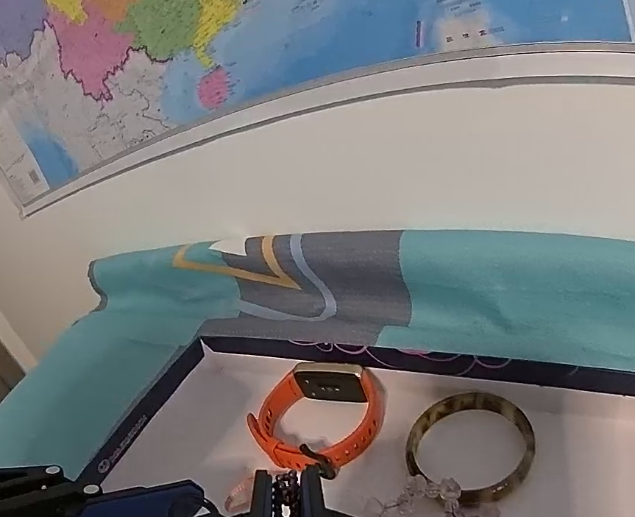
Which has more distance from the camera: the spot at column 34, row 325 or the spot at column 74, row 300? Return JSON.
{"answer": "spot at column 34, row 325"}
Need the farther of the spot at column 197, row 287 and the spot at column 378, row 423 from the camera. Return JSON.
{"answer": "spot at column 197, row 287"}
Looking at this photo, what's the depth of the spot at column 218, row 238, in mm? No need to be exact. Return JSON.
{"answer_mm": 420}
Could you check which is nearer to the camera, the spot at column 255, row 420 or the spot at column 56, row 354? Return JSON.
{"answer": "spot at column 255, row 420"}
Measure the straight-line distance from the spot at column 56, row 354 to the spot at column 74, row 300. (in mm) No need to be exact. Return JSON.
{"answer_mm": 303}
